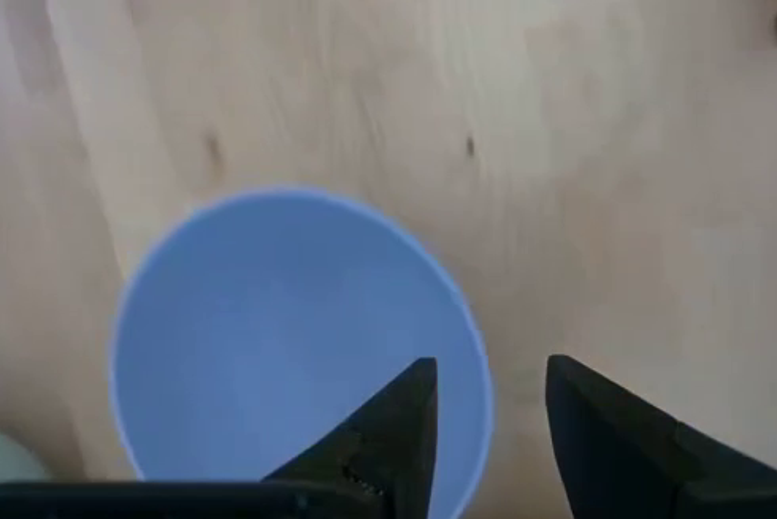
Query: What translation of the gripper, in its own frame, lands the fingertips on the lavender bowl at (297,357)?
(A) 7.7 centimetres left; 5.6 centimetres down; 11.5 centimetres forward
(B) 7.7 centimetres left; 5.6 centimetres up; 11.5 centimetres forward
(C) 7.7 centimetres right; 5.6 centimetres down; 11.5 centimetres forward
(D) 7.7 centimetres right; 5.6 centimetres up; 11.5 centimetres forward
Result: A
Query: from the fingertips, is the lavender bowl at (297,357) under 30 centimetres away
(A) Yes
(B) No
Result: A
